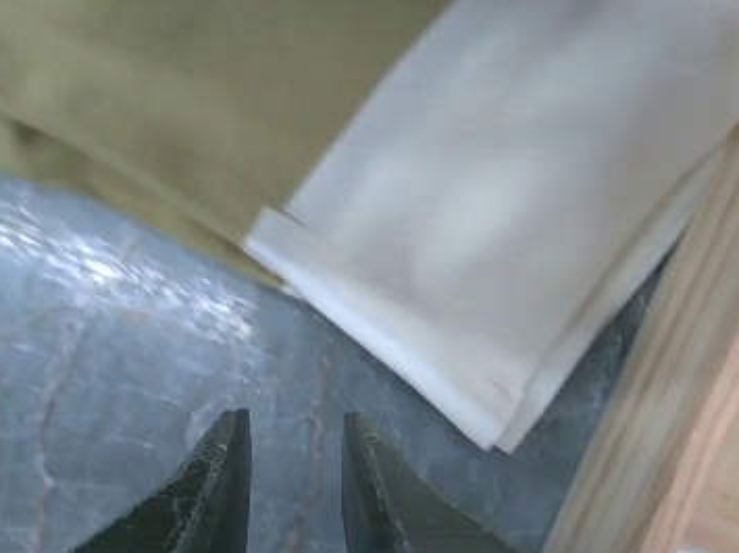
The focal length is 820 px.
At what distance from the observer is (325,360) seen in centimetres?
20.7

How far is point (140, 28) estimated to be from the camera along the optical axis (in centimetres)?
18.7

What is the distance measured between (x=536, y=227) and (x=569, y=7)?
0.175 ft

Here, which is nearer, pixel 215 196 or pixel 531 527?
pixel 215 196

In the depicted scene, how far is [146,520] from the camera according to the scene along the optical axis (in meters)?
0.095

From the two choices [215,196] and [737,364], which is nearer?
[737,364]

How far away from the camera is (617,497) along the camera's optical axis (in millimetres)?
181

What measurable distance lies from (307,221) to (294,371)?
0.040 metres

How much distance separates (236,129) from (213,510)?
11.3cm

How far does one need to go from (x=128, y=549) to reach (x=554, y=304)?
141 mm

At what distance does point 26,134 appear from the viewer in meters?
0.190

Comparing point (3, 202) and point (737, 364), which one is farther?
point (3, 202)

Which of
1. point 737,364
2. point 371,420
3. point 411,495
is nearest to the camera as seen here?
point 411,495

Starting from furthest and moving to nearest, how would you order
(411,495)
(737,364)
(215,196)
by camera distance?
1. (215,196)
2. (737,364)
3. (411,495)

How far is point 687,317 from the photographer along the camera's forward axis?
0.185m

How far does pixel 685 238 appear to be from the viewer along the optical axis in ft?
0.670

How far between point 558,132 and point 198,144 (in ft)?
0.286

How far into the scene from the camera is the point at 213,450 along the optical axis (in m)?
0.126

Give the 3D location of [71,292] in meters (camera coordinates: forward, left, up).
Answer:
(0.204, 0.076, -0.004)

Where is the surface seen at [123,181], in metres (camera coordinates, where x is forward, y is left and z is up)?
(0.191, 0.058, 0.022)

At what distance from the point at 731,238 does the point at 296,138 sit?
99mm

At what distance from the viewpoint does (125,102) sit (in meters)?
0.186

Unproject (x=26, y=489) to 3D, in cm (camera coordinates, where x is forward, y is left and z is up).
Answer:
(20.6, 9.1, -5.7)
